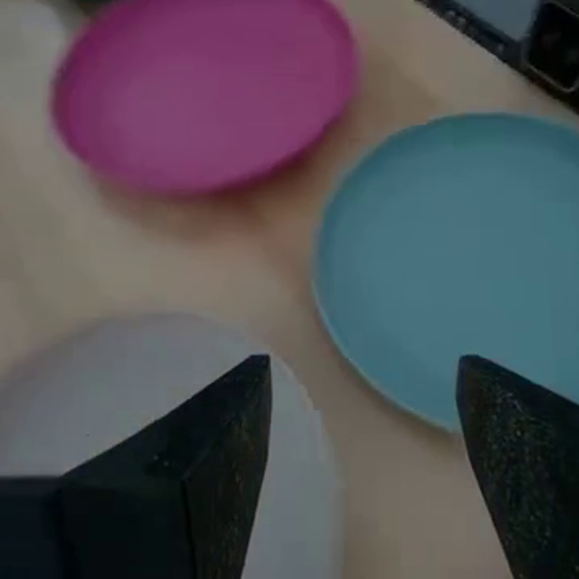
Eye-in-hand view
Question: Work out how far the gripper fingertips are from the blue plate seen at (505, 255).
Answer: 7.8 inches in a straight line.

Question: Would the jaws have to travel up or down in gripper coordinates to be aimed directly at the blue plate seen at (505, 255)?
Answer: The gripper should go down.

